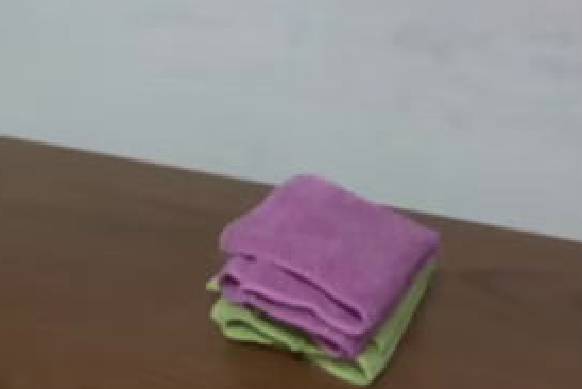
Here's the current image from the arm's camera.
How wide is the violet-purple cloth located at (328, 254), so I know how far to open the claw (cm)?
about 11.8 cm
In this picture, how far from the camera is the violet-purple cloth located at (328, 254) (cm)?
about 43.1 cm
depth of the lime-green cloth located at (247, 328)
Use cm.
about 45.8 cm
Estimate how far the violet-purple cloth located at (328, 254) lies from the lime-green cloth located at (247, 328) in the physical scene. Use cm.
about 7.6 cm
